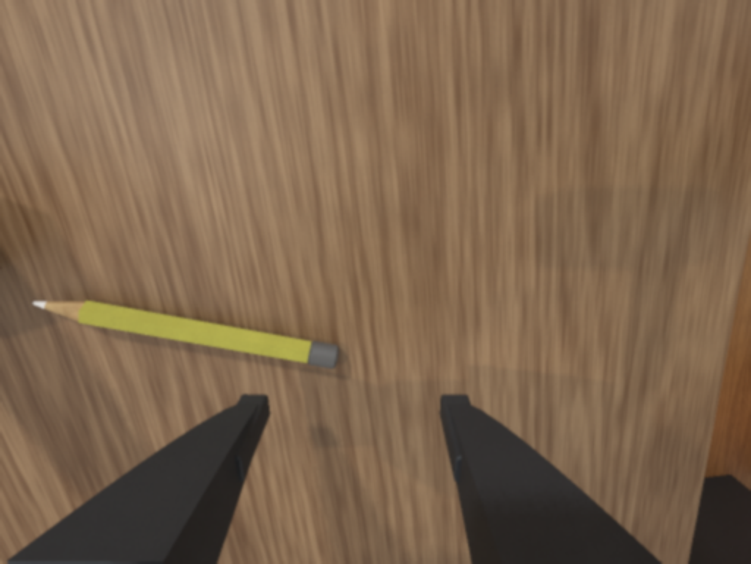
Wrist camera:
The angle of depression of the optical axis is 73°.
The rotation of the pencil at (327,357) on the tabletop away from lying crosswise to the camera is 13°.
